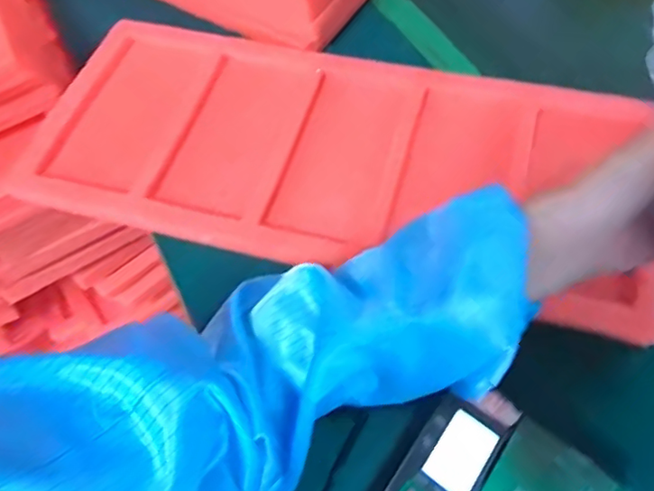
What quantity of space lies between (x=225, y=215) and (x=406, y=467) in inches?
9.68

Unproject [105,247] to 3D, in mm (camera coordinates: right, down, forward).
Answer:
(-253, -3, 688)

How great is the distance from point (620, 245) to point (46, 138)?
499 millimetres

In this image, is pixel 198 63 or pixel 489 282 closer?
pixel 489 282

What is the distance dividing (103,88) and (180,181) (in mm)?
145

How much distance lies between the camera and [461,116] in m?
0.475

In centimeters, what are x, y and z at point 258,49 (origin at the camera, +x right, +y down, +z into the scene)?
(-6.8, -20.1, 55.2)

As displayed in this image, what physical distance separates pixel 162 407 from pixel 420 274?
138 millimetres

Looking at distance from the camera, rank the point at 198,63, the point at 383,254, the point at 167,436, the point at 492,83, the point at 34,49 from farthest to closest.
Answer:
the point at 34,49
the point at 198,63
the point at 492,83
the point at 383,254
the point at 167,436

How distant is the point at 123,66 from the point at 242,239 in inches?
9.43

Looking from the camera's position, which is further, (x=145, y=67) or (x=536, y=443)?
(x=145, y=67)

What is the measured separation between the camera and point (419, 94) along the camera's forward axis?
495 mm

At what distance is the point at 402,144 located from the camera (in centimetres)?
47.4

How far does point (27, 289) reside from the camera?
677mm

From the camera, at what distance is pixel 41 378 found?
0.274 metres

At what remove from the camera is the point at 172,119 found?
530 millimetres

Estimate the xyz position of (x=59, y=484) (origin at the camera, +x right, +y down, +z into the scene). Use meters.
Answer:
(-0.101, 0.090, 0.244)

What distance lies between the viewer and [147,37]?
580mm

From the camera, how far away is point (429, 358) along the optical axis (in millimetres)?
299

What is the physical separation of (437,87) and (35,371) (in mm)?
382

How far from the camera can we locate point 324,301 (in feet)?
1.005

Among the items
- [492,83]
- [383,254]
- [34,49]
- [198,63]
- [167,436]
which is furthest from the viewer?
[34,49]
